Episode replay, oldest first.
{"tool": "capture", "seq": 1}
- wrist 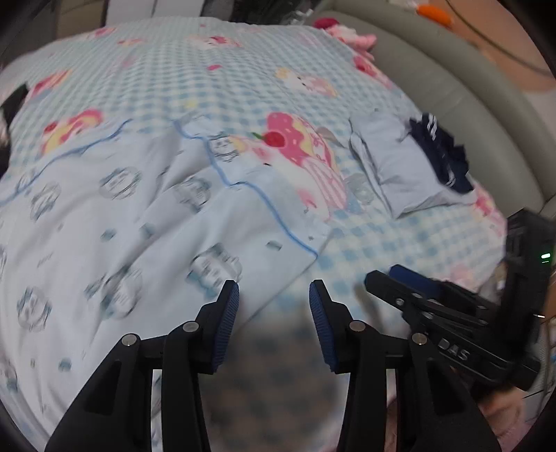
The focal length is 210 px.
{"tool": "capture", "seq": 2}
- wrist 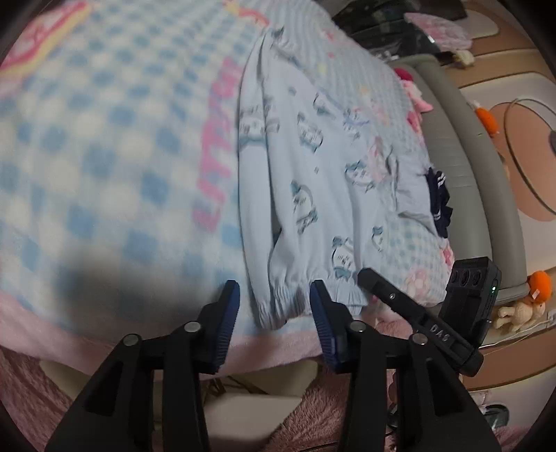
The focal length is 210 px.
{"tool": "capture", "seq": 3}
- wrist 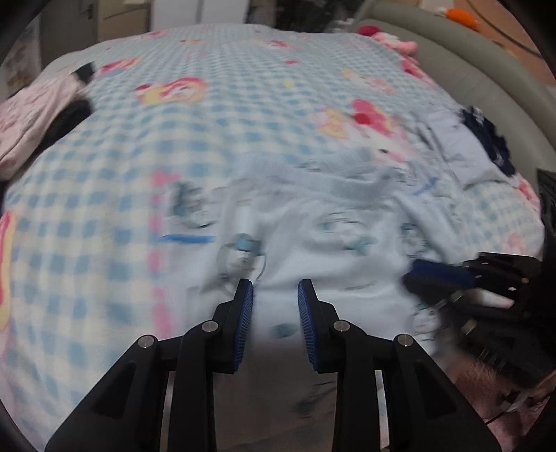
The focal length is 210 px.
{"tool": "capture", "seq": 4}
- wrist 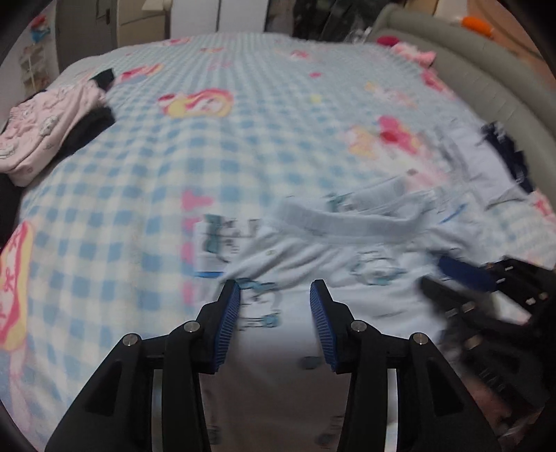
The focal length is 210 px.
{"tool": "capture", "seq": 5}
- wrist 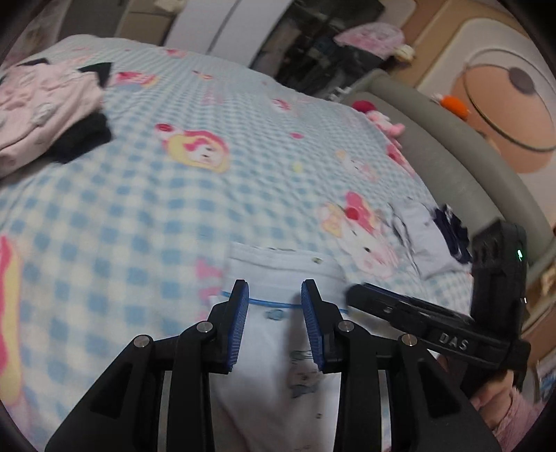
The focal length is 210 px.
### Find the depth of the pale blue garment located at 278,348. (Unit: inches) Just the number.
4.7

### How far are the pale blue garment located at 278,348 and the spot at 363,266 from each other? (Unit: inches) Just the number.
8.4

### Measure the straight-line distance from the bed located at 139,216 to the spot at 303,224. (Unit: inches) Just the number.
7.8

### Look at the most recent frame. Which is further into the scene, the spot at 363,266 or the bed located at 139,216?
spot at 363,266

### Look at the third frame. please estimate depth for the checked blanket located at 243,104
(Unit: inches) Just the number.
9.2

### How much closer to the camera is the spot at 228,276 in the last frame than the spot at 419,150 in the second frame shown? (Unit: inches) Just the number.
18.0

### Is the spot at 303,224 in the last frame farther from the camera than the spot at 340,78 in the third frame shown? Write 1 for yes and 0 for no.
0

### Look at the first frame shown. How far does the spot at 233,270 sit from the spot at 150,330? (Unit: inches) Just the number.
3.2

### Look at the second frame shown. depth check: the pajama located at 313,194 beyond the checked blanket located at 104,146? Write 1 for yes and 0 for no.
1

